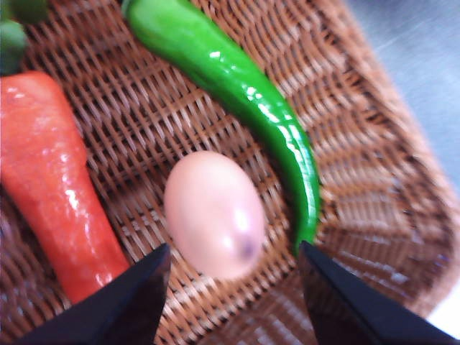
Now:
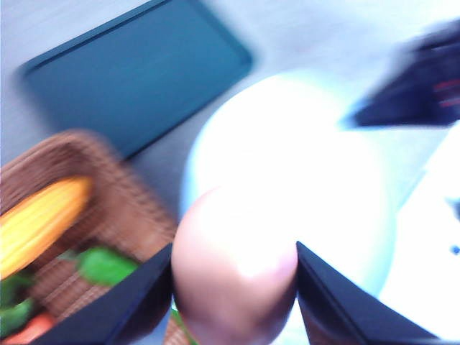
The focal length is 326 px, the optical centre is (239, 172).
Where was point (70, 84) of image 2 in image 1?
out of view
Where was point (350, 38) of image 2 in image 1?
out of view
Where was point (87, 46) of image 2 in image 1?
out of view
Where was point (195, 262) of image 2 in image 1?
moved
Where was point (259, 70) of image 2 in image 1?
out of view
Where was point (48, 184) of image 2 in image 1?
out of view
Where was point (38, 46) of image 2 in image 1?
out of view
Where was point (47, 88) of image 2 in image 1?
out of view
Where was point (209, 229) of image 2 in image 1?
moved
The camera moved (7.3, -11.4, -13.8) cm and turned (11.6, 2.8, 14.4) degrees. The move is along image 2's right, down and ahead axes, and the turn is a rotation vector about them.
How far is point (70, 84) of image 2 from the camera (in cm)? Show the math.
Match in image 1: out of view, so can't triangulate
Depth ≈ 38.9 cm
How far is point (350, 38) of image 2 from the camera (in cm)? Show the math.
Match in image 1: out of view, so can't triangulate
Depth ≈ 53.1 cm
